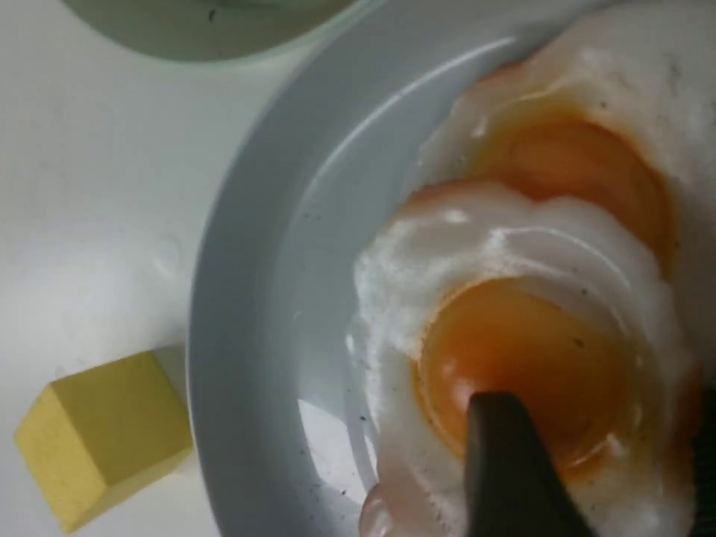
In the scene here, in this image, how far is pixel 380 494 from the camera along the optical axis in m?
0.143

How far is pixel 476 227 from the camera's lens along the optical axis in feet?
0.393

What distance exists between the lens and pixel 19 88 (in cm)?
23.5

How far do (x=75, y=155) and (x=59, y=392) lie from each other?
8.1cm

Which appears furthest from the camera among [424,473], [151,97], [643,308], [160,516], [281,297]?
[160,516]

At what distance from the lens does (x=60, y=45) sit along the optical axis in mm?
218

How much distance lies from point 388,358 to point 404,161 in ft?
0.143

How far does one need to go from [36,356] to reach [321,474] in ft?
0.462

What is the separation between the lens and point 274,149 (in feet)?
0.504

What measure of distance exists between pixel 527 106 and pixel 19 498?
27.4 cm

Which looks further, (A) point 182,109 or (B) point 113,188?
(B) point 113,188

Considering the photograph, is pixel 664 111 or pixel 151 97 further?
pixel 151 97

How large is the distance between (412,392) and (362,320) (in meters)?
0.018

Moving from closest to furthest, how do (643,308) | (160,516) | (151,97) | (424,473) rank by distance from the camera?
(643,308), (424,473), (151,97), (160,516)

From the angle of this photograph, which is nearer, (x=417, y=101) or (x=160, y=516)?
(x=417, y=101)

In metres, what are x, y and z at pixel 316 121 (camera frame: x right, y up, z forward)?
(-0.009, 0.032, 0.149)

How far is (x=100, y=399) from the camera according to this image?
0.196 meters

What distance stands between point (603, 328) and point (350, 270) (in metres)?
0.068

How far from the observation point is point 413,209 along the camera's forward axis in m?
0.126

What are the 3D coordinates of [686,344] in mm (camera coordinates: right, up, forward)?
(52, -12, 110)

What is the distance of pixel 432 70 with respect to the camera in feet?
0.449

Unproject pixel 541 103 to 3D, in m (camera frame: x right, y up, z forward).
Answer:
(0.033, 0.029, 0.123)

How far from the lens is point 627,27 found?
11.4 cm
